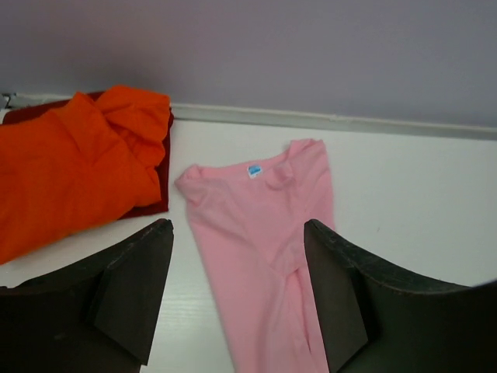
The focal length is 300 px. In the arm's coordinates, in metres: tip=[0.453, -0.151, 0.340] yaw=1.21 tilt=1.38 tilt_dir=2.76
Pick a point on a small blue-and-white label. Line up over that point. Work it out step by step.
Small blue-and-white label: at (254, 170)
Spot straight below the gripper: (220, 306)
Offset right in the picture: about 0.046 m
Offset up in the picture: about 0.214 m
Picture right, in the arm's axes = (cos(yaw), sin(yaw)) = (cos(1.21), sin(1.21)) = (0.353, 0.936)
Picture up, in the arm's axes = (-sin(yaw), cos(yaw)) = (-0.936, 0.353)
Move = offset right * picture right + offset up * picture up = 0.046 * (0.353, 0.936) + 0.214 * (-0.936, 0.353) = (-0.184, 0.119) m
Target = tip + move = (0.453, -0.151) + (-0.184, 0.119) = (0.269, -0.032) m
Length of the move = sqrt((-0.184)^2 + 0.119^2) = 0.219 m
Lined up to begin with (within 0.02 m)? 0.219 >= 0.02, so no
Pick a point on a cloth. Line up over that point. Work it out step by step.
Cloth: at (78, 165)
Spot straight below the gripper: (220, 306)
Offset right in the picture: about -0.216 m
Offset up in the picture: about 0.181 m
Picture right, in the arm's axes = (cos(yaw), sin(yaw)) = (cos(1.21), sin(1.21)) = (0.353, 0.936)
Picture up, in the arm's axes = (-sin(yaw), cos(yaw)) = (-0.936, 0.353)
Move = offset right * picture right + offset up * picture up = -0.216 * (0.353, 0.936) + 0.181 * (-0.936, 0.353) = (-0.246, -0.138) m
Target = tip + move = (0.453, -0.151) + (-0.246, -0.138) = (0.207, -0.289) m
Length of the move = sqrt((-0.246)^2 + (-0.138)^2) = 0.282 m
Lined up to begin with (within 0.02 m)? 0.282 >= 0.02, so no
